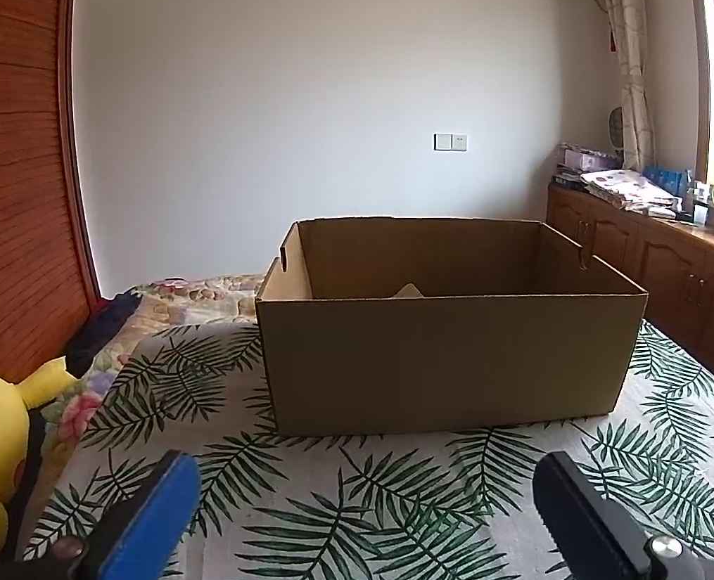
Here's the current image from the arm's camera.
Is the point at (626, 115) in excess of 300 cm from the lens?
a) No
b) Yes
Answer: a) No
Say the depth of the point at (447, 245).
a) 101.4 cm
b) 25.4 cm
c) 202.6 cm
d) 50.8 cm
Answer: d) 50.8 cm
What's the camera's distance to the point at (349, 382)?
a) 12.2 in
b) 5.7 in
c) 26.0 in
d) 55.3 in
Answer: a) 12.2 in
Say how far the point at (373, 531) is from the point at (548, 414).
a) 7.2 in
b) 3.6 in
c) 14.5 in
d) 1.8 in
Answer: a) 7.2 in
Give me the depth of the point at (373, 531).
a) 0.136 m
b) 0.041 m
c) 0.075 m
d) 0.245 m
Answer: d) 0.245 m
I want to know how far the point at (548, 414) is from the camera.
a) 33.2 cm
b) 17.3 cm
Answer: a) 33.2 cm
